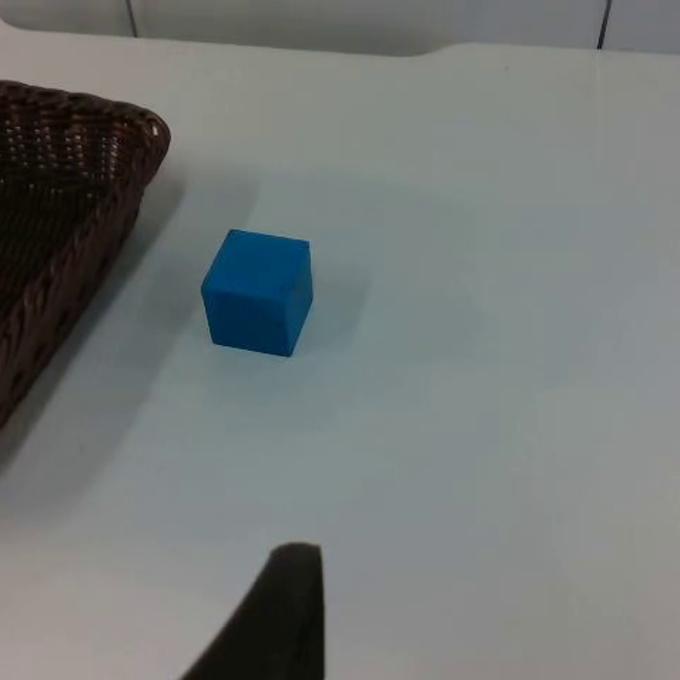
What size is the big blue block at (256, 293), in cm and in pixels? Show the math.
Physical size ≈ 6.6 cm
Edge pixels: (248, 348), (266, 236)
Size in the image = sqrt((266 - 248)^2 + (348 - 236)^2) = 113 px
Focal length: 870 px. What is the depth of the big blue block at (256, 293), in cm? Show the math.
Distance = focal length * physical size / size in the image = 870 * 6.6 / 113 = 50.8 cm
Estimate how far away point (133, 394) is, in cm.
49.2
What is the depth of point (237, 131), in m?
0.655
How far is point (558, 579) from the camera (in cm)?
41.4
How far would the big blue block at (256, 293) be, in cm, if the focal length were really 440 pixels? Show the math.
Distance = focal length * physical size / size in the image = 440 * 6.6 / 113 = 25.7 cm
